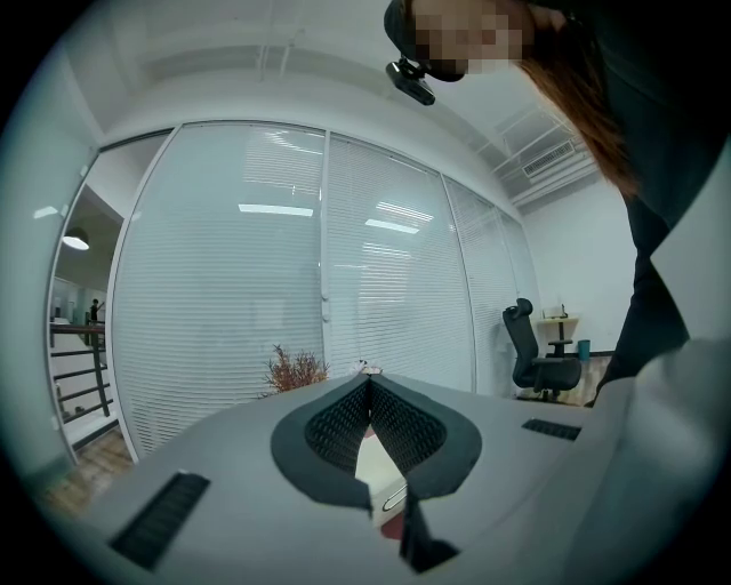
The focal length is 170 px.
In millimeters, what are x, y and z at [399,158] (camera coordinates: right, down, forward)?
(255, -1097, 1188)

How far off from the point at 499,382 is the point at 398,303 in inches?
53.65

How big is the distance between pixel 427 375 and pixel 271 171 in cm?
144.9

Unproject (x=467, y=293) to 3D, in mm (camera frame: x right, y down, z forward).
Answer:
(763, 6, 1212)

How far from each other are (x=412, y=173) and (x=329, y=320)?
1.305 metres

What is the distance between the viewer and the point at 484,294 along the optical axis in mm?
1323

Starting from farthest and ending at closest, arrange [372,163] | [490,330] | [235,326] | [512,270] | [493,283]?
[512,270], [493,283], [490,330], [372,163], [235,326]

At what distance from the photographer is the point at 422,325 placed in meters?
0.974

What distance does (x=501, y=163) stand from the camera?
215.7cm

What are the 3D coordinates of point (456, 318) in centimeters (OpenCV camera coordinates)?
(61.2, 18.0, 111.1)

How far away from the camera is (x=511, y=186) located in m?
2.378

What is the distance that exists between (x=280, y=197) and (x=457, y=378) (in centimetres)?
153.4

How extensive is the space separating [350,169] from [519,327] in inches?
69.99

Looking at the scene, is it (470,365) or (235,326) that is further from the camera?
(470,365)

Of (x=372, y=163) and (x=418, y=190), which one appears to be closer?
(x=372, y=163)

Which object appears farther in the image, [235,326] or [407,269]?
[407,269]

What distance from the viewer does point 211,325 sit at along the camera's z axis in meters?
0.546

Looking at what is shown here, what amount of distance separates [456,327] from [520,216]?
304.7 centimetres

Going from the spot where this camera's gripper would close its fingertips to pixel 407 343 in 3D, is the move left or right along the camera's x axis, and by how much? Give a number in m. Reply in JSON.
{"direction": "right", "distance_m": 0.207}

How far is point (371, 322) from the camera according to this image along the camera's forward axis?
84.5 cm

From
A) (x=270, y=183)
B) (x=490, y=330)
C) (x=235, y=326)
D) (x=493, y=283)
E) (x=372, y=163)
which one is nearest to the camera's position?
(x=235, y=326)

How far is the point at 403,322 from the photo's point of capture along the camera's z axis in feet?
3.026

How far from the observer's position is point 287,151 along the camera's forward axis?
79.9cm

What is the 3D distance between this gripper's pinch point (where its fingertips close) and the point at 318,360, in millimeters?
687

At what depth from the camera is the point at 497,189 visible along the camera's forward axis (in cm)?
214.1

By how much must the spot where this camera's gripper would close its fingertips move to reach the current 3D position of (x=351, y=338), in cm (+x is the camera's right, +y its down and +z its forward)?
(-8.6, 16.5, 67.8)

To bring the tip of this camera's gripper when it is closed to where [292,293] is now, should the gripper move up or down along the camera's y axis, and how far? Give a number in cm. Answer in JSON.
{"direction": "up", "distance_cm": 5.0}
